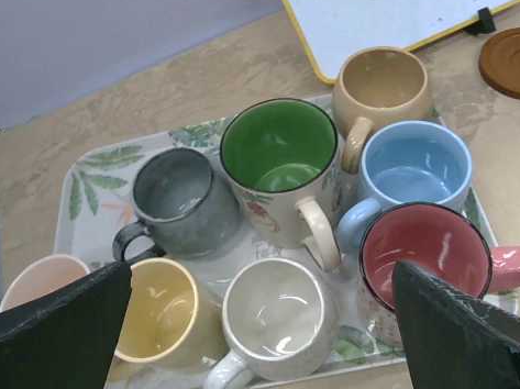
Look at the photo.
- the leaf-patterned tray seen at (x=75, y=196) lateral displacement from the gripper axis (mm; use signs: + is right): -243
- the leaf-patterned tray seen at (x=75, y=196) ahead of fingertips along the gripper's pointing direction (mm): 271
